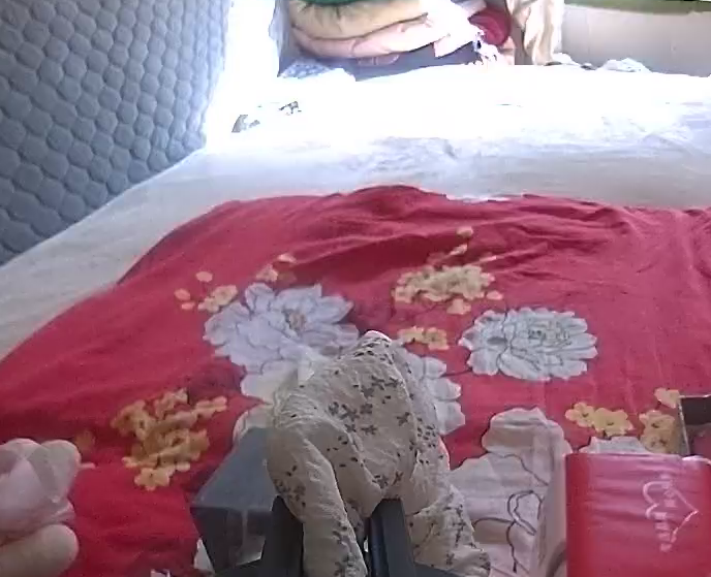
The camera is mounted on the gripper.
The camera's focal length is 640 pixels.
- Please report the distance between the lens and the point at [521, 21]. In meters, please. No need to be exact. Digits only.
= 2.44
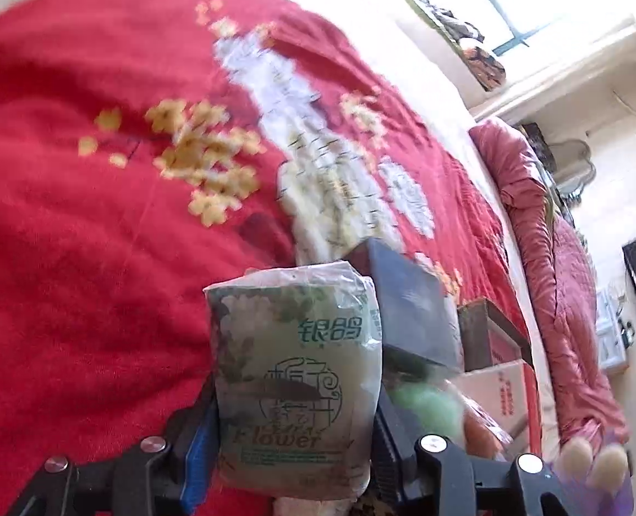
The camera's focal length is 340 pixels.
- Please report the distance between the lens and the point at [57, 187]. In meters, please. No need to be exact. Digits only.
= 0.12
